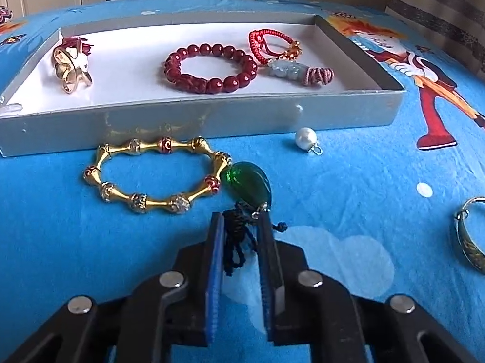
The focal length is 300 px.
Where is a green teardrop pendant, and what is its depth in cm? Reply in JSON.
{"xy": [246, 181], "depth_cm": 13.7}
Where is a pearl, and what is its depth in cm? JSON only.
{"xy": [305, 139], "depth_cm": 18.1}
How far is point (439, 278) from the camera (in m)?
0.120
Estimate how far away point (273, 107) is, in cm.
17.9
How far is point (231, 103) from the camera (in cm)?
17.1
